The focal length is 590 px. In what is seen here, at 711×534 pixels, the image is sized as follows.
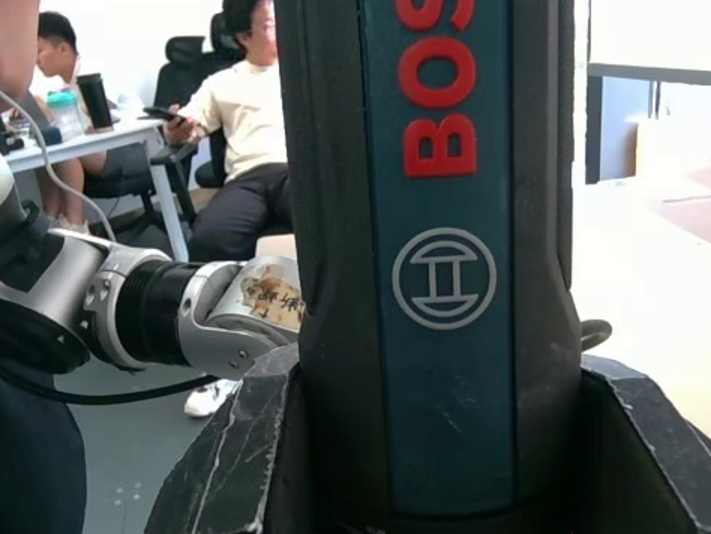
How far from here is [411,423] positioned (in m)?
0.072

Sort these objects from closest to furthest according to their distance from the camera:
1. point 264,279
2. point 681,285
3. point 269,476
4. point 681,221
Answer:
1. point 269,476
2. point 264,279
3. point 681,285
4. point 681,221

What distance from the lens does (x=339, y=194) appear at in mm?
68

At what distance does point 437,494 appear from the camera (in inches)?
2.87

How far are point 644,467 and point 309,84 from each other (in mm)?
56

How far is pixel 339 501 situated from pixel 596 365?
0.130 ft

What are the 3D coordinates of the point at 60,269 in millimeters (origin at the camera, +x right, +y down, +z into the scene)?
(-149, 1, 309)

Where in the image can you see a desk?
(90, 141)

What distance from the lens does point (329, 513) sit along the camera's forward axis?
81 millimetres

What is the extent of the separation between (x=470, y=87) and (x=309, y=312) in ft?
0.109

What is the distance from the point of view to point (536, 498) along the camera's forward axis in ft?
0.245

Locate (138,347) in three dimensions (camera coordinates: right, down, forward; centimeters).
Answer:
(-10.7, 4.0, 29.9)

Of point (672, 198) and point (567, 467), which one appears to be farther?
point (672, 198)

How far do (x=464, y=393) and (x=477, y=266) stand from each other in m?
0.016

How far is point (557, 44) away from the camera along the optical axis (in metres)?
0.065

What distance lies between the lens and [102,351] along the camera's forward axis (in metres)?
0.307

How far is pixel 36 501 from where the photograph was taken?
0.616 m
